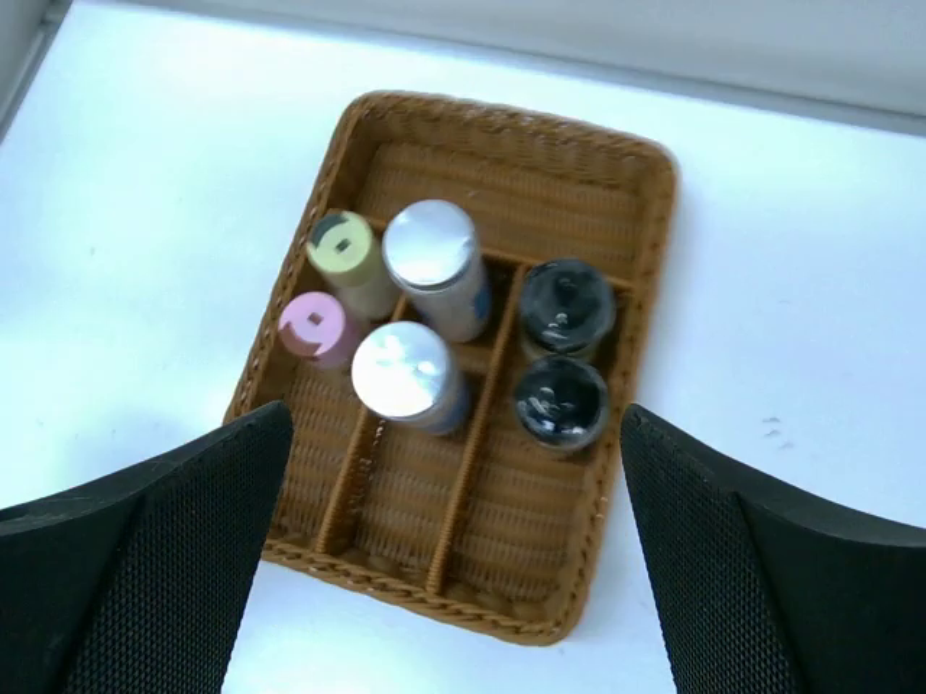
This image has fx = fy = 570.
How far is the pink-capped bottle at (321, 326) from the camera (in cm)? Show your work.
Actual span ≈ 4.6 cm
Opposite edges: (304, 358), (336, 299)
Span in the image = √((336 − 304)² + (358 − 299)²) = 67 px
Distance from the camera = focal length × actual span / span in the image = 570 × 4.6 / 67 = 39.1 cm
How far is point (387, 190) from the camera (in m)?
0.532
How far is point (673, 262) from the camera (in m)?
0.501
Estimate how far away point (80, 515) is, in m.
0.076
